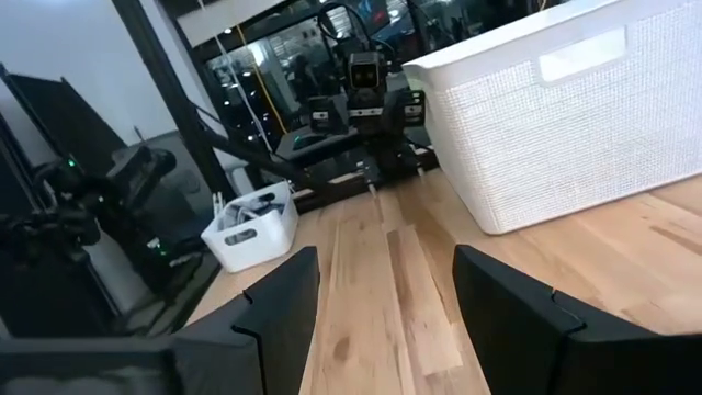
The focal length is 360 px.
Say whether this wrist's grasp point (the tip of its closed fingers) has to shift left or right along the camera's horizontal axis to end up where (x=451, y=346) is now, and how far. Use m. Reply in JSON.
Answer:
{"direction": "right", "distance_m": 0.071}

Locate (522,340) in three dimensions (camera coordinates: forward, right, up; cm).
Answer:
(7.0, 3.3, -2.8)

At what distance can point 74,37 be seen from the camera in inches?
116.85

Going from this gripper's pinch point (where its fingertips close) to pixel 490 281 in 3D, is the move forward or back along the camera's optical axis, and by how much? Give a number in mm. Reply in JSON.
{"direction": "back", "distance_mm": 28}

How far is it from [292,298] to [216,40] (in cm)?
397.9

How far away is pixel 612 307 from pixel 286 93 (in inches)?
145.16

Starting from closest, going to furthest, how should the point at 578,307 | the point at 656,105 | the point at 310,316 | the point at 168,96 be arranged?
the point at 578,307, the point at 310,316, the point at 656,105, the point at 168,96

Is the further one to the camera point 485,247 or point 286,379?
point 485,247

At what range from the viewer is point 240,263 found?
61.1 cm

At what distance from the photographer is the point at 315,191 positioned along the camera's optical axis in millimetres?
781

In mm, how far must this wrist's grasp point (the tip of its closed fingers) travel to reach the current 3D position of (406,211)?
497

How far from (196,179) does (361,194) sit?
6.948ft

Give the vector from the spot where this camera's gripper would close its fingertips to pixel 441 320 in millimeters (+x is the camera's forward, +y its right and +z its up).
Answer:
(231, 70, -100)

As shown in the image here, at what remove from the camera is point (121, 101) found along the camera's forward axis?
3.22m

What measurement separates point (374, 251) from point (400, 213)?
0.384 ft

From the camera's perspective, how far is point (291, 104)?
145.64 inches

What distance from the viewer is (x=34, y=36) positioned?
2.81 metres

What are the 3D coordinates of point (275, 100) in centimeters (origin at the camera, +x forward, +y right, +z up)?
(366.9, -84.9, 100.1)

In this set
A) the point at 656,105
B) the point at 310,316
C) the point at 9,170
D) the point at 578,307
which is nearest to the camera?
the point at 578,307

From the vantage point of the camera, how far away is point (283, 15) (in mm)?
3421

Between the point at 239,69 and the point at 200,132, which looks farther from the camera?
the point at 239,69

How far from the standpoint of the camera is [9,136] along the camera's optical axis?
218.6cm

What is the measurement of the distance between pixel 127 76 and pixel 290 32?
154.1 cm

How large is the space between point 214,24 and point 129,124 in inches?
48.76

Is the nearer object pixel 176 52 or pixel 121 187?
pixel 121 187

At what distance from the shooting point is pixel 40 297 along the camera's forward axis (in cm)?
225.0

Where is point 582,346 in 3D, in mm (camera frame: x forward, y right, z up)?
(54, 35, -23)
